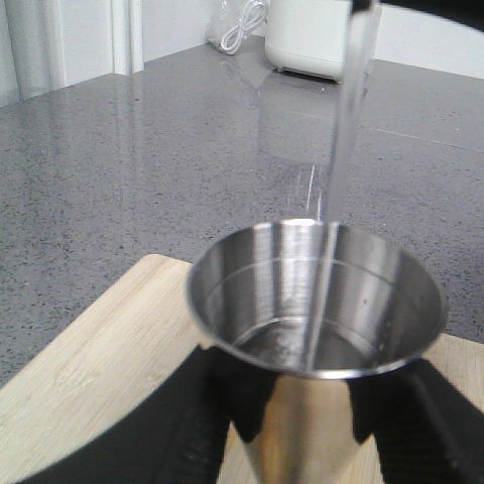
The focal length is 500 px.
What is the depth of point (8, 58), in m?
0.605
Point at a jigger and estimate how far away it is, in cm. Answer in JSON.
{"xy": [312, 308], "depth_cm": 11.7}
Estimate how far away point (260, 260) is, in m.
0.112
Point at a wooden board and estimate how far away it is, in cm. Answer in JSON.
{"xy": [103, 365], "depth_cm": 26.0}
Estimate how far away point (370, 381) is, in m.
0.078
